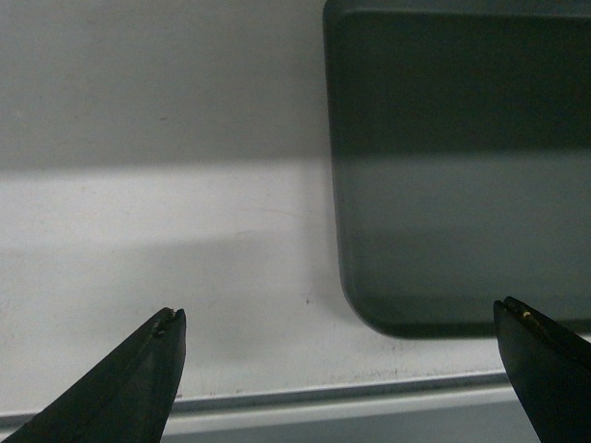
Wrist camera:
am i right that the spot at (420, 310) is further from camera than the spot at (275, 41) Answer: No.
Given 51 centimeters, is the spot at (103, 30) nearer the camera than that? Answer: Yes.
Which is nearest the camera out of the spot at (576, 258) and the spot at (153, 56)? Answer: The spot at (576, 258).
Which is further into the scene, the spot at (461, 254) or the spot at (232, 17)? Answer: The spot at (232, 17).
How far are the spot at (420, 310) and the spot at (461, 254) from each other? Measure in centimeters. Answer: 3.9 centimeters.
